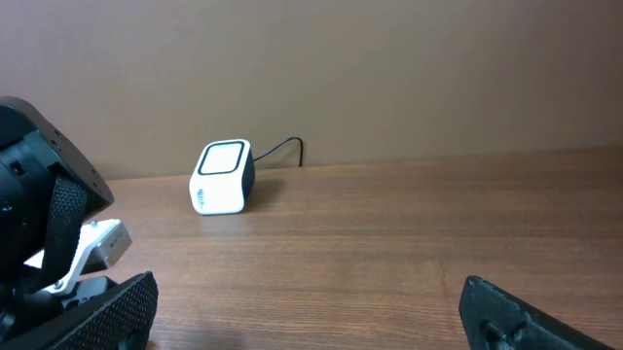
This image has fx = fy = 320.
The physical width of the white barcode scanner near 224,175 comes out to 103mm.
